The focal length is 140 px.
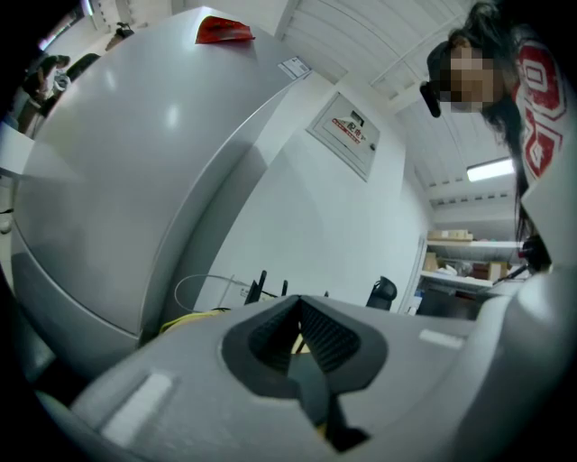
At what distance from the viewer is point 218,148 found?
0.187 m

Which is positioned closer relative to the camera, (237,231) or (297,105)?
(237,231)

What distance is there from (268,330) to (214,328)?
0.030 meters

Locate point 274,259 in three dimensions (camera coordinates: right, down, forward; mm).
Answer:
(-68, 118, 508)

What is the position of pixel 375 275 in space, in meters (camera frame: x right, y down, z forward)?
(0.491, 0.279, 0.708)

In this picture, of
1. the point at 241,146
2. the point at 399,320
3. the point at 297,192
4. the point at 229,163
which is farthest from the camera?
the point at 297,192

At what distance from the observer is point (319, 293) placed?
0.576 metres

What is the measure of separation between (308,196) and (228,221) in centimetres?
38.4

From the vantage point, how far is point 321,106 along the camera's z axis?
0.591 meters

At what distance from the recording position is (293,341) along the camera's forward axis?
9.6 cm

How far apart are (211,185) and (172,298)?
0.587 m

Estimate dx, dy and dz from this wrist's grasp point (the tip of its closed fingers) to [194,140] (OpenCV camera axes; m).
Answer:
(-0.164, -0.193, 0.055)

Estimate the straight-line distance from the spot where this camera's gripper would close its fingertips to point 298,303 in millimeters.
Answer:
13

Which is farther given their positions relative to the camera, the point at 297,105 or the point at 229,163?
the point at 297,105

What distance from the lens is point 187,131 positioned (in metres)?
0.157

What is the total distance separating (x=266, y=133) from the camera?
675mm

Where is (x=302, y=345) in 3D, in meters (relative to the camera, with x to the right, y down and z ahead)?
(0.025, 0.293, 0.279)

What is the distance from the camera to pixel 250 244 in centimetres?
47.9

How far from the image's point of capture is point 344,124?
0.639m

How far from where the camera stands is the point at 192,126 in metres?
0.159

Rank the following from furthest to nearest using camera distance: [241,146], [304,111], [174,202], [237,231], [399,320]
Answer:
[304,111]
[237,231]
[241,146]
[174,202]
[399,320]

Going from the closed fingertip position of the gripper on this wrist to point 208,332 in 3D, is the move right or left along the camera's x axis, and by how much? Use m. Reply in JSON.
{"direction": "left", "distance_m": 0.049}

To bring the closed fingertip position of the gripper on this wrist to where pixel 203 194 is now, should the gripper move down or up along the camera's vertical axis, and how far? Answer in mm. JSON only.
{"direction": "up", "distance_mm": 139}

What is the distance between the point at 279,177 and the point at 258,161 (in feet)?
0.802

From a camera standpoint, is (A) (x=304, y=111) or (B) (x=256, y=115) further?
(A) (x=304, y=111)

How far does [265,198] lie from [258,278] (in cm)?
30.4

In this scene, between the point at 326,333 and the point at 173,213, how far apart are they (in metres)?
0.238
